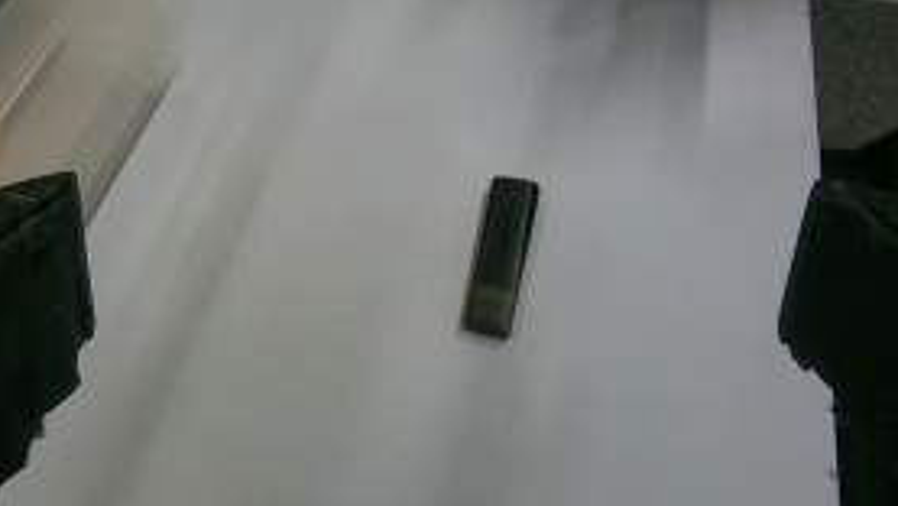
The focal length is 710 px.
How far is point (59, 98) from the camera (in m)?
0.24
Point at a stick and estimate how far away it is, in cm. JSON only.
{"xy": [500, 257], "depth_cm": 25.1}
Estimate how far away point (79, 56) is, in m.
0.24
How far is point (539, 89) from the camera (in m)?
0.30
